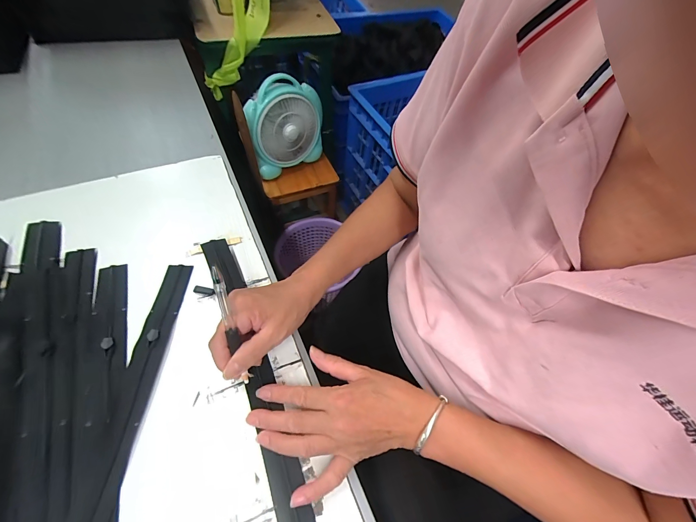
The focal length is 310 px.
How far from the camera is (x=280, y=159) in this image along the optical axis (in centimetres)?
88.6

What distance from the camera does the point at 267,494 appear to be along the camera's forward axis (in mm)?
284

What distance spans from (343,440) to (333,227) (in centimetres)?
83.1

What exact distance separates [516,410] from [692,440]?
0.11m

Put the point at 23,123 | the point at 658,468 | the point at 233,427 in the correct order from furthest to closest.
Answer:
the point at 23,123
the point at 233,427
the point at 658,468

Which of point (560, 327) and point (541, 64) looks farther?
point (560, 327)

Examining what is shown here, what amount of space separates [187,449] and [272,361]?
10.8cm

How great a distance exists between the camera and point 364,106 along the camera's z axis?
896 millimetres

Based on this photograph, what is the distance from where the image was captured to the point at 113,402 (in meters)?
0.30

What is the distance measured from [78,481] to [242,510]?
14.2cm

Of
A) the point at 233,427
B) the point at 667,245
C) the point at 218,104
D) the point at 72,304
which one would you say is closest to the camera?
the point at 667,245

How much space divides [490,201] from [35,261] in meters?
0.49

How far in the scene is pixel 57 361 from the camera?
12.56 inches

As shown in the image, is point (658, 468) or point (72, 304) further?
point (72, 304)

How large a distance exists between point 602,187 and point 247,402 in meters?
0.34

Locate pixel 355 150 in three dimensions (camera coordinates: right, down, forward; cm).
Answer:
(2.6, -36.4, 103.7)

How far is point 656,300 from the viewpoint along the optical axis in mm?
154

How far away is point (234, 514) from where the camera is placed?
27.4cm

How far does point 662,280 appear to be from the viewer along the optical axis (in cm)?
15.2

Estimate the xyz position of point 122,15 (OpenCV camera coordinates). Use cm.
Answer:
(-44.5, -48.6, 62.2)

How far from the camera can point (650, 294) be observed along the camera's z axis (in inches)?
6.12

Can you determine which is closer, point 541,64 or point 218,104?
point 541,64

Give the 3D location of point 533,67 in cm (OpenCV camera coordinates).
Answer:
(10.1, -10.5, 17.1)
